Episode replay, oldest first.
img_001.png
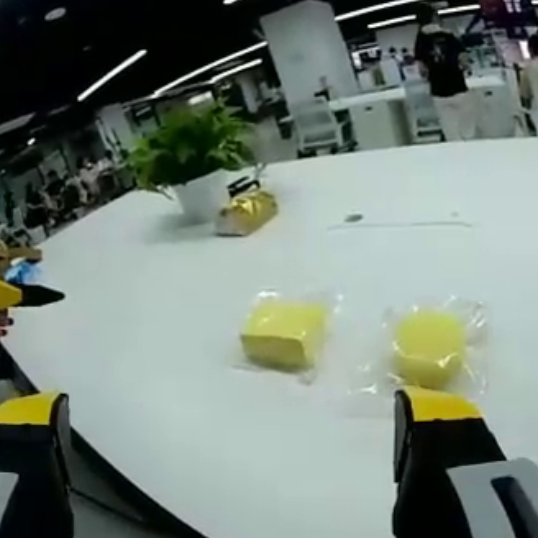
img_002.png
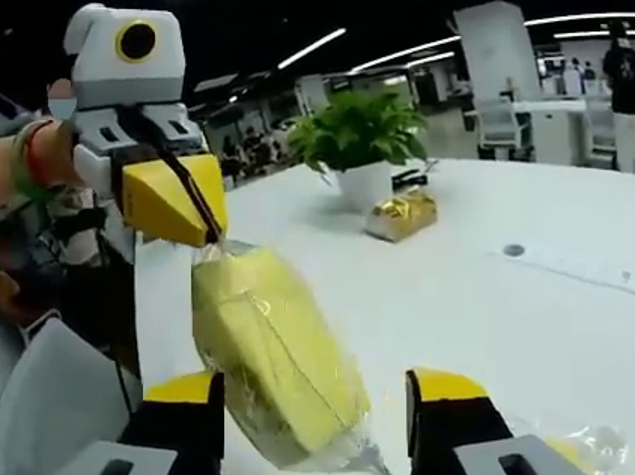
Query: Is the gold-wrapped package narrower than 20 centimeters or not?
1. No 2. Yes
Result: 2. Yes
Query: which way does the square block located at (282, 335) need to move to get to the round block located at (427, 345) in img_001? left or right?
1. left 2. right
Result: 2. right
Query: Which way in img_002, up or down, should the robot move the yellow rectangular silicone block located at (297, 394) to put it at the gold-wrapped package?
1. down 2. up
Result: 2. up
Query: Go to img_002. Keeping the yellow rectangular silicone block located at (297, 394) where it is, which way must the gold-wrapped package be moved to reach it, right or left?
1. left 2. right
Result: 1. left
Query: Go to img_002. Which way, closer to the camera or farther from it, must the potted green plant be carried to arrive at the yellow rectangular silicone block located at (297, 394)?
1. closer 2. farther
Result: 1. closer
